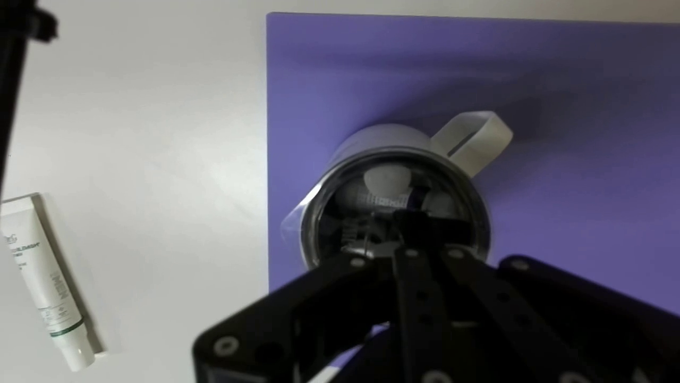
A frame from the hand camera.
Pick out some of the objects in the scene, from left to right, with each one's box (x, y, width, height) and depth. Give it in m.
- white cream tube: [0, 196, 95, 175], 0.291 m
- purple mat: [267, 14, 413, 299], 0.258 m
- white mug: [330, 111, 183, 67], 0.175 m

